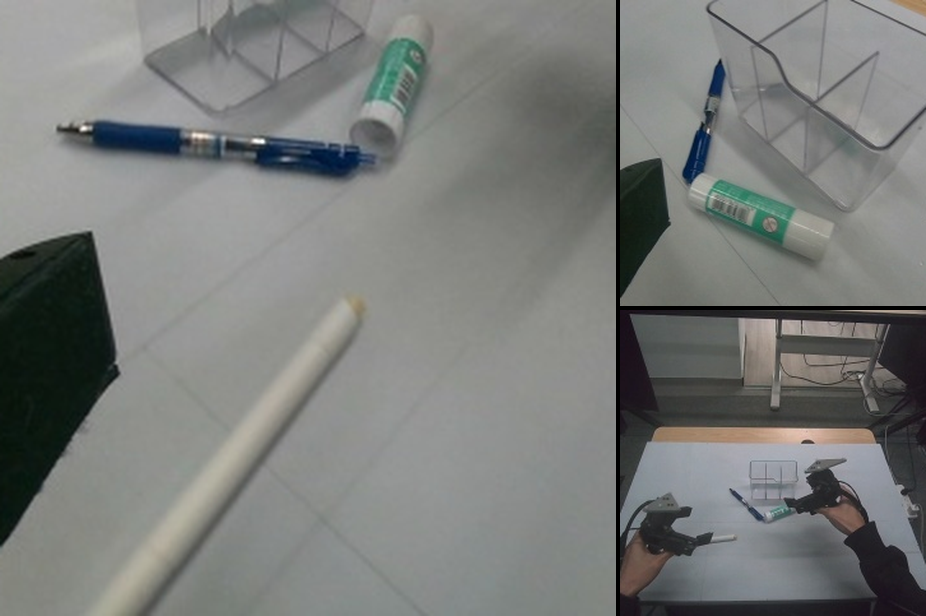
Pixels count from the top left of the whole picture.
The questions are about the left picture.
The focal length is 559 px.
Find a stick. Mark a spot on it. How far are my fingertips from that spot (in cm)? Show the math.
Where the fingertips would meet: at (366, 284), depth ≈ 10.8 cm
Stick: at (247, 445), depth ≈ 19.2 cm
Forward = object depth − fingertip depth = 19.2 − 10.8 = 8.4 cm
Right of the fingertips ≈ -3.7 cm
Down from the fingertips ≈ 5.2 cm
Total distance = √(forward² + right² + down²) = √(8.4² + (-3.7)² + 5.2²) = 10.5 cm
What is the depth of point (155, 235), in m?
0.24
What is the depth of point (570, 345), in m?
0.25
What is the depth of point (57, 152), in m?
0.25
